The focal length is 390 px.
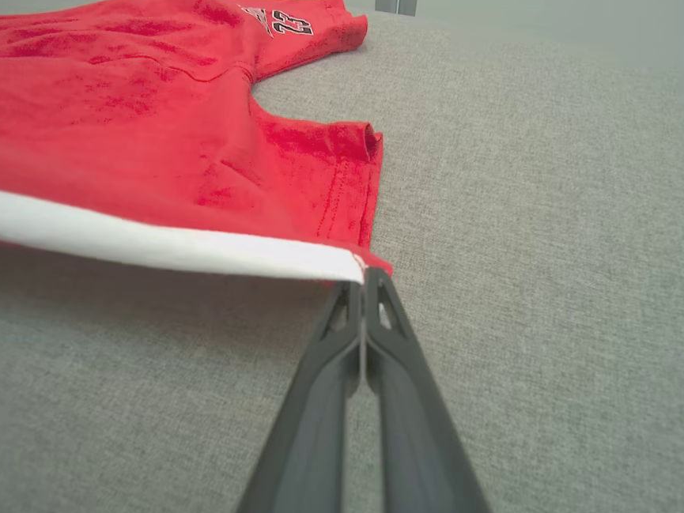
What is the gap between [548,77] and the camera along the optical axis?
279 millimetres

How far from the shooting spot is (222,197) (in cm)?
16.0

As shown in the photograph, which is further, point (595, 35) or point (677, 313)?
point (595, 35)

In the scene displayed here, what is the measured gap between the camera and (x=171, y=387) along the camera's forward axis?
0.461 feet

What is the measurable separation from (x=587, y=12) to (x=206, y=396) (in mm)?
748

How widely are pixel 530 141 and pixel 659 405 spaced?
14.8 cm

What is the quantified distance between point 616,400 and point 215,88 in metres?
0.24

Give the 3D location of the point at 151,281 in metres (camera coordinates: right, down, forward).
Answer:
(-0.080, 0.010, 0.164)

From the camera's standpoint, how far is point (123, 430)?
0.13 metres

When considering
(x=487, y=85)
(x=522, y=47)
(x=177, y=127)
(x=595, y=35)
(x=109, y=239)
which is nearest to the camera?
(x=109, y=239)

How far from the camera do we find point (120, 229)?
11.4 centimetres

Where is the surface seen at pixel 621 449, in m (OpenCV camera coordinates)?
(0.093, 0.064, 0.126)

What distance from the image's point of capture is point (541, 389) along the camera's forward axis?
0.450 feet

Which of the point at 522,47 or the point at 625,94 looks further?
the point at 522,47

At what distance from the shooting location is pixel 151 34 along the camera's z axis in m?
0.27

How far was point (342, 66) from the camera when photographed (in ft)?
0.89

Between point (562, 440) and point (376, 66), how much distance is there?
9.87 inches

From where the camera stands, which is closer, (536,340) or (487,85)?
(536,340)

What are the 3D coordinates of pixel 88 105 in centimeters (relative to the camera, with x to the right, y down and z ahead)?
(-13.8, -8.3, 21.0)

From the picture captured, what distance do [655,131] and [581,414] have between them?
0.21 metres

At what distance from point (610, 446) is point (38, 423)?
0.644 feet

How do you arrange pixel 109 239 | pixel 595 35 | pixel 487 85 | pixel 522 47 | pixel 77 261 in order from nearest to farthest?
pixel 109 239, pixel 77 261, pixel 487 85, pixel 522 47, pixel 595 35

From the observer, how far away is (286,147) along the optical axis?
0.20m
